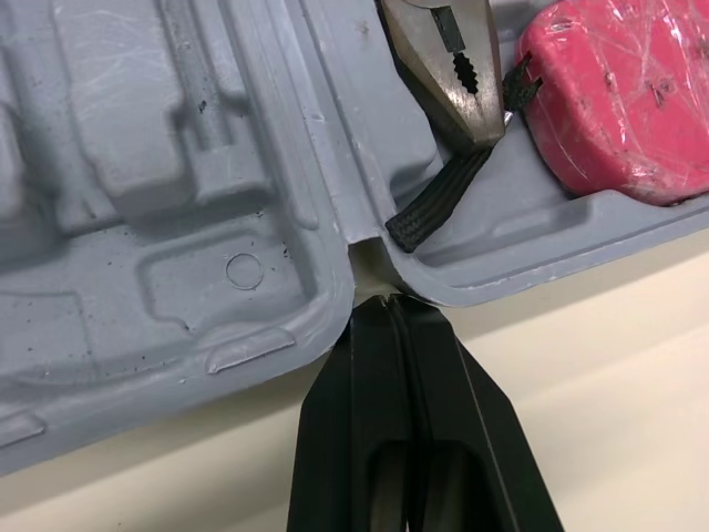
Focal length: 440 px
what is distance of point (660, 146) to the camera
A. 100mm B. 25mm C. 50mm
A
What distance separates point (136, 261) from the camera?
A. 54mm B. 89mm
B
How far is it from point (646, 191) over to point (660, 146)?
10mm
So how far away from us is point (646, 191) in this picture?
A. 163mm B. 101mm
B
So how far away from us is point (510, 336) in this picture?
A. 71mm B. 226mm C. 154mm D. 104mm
D
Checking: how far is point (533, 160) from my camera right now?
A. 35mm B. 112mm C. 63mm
B
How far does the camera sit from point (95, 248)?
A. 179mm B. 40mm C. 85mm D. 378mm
C
